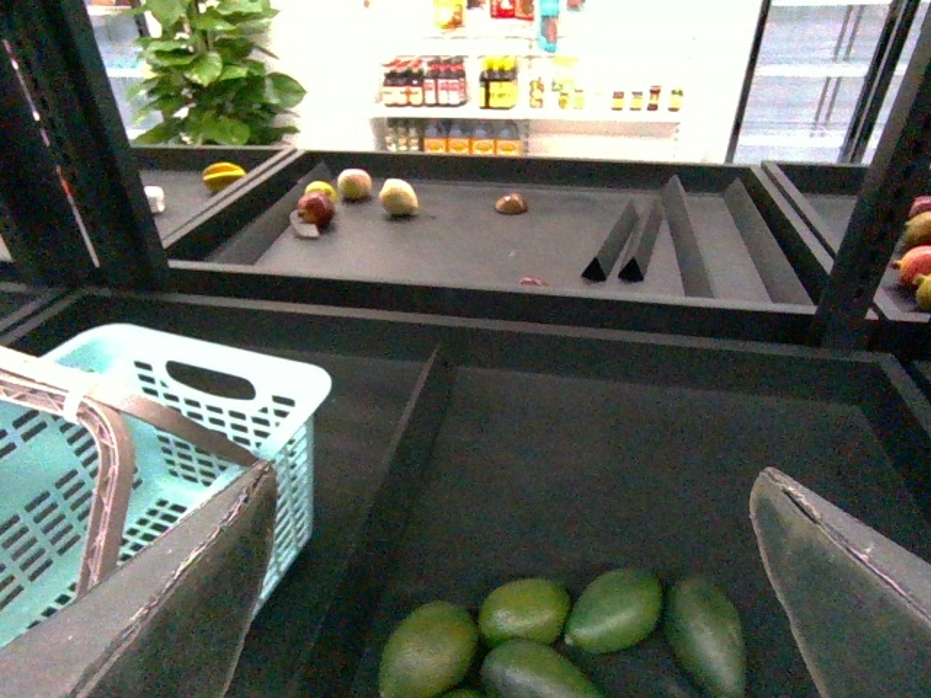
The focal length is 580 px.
How far into the scene is the avocado @ (x=431, y=647), counting from the camera? Report lengths in cm. Write numbers in words.
Forty-six centimetres
How far should you strafe to line up with the avocado @ (x=431, y=647)? Report lengths in cm. Write numbers in words.
Four centimetres left
To get the avocado @ (x=431, y=647) straight ahead of the gripper, up or down in its camera view?
Down
